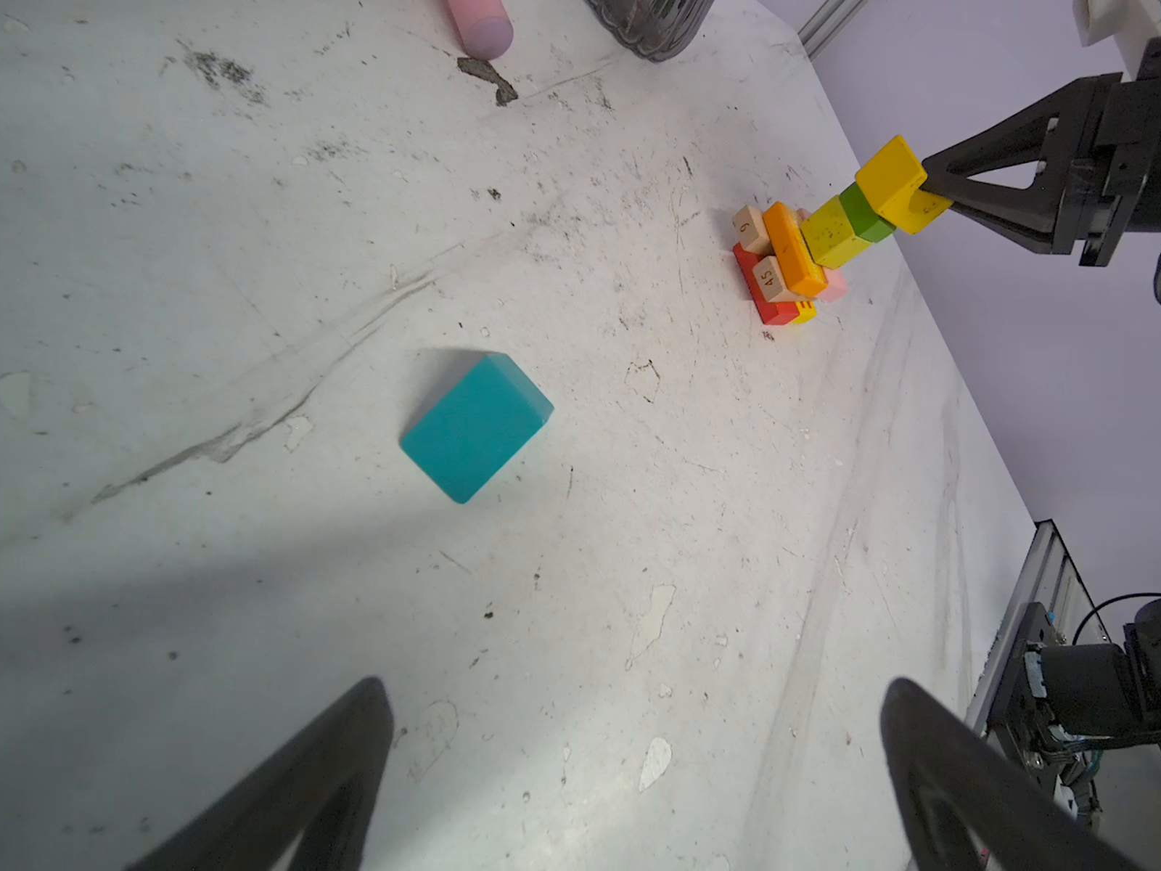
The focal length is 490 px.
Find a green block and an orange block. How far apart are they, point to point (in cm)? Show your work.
Green block: at (874, 228), depth ≈ 30.5 cm
Orange block: at (806, 279), depth ≈ 31.8 cm
Offset in the image plane ≈ 4.6 cm
Depth offset = 31.8 - 30.5 = 1.3 cm
Distance = sqrt(offset in the image plane^2 + depth offset^2) = sqrt(4.6^2 + 1.3^2) = 4.8 cm
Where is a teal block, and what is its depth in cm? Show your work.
Position in the image: (491, 412)
Opposite edges: (446, 394), (509, 457)
Size in the image = sqrt((509 - 446)^2 + (457 - 394)^2) = 89 px
Real size ≈ 2.8 cm
Depth = focal length * real size / size in the image = 490 * 2.8 / 89 = 15.4 cm
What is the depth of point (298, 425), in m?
0.150
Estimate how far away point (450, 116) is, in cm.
23.1
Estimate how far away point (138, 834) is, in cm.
10.5
